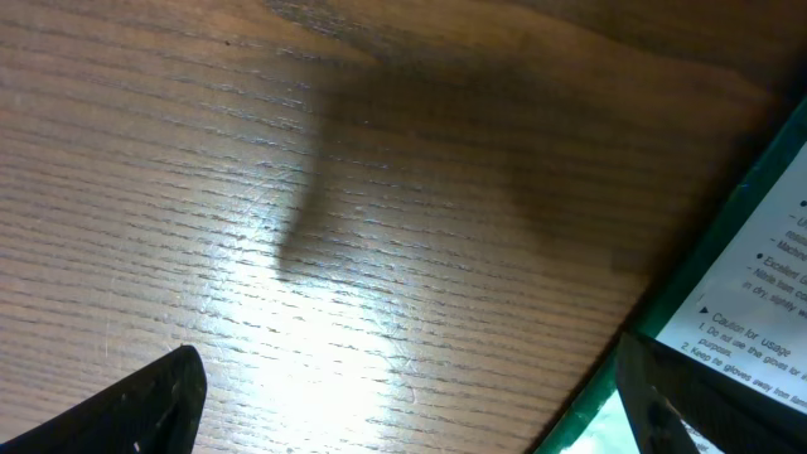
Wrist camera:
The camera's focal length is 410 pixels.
(1) The green packet located at 726,310 is how far from the camera? In centimeters, please. Round it. Just the number.
Solution: 11
(2) Which way to the green packet located at 726,310 from the tool tip, left or right?
Solution: right
